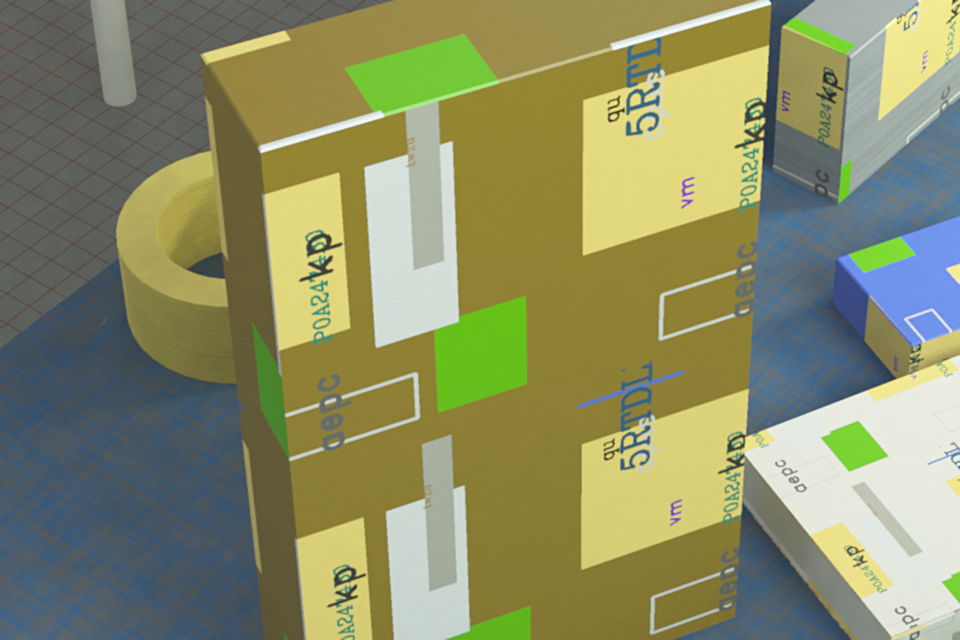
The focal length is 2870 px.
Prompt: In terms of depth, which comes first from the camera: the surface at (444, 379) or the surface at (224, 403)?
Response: the surface at (444, 379)

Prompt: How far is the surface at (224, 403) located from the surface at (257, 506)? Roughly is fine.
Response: about 20 cm

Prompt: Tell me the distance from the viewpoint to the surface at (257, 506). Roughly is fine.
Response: about 111 cm

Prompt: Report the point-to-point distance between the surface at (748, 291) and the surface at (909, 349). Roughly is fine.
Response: about 23 cm

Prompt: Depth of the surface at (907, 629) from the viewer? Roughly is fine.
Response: about 116 cm

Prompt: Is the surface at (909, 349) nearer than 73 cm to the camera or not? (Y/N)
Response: N

